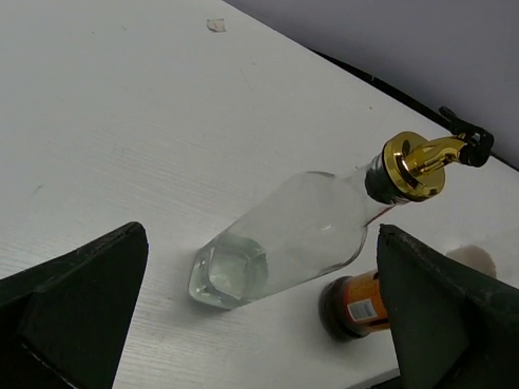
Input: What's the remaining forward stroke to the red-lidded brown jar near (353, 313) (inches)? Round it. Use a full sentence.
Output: For the fingertips to be even with the red-lidded brown jar near (353, 313), the arm must advance 3 in.
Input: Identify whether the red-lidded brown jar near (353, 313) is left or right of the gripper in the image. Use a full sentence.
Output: Aligning the TCP with the red-lidded brown jar near (353, 313) requires a shift to the right.
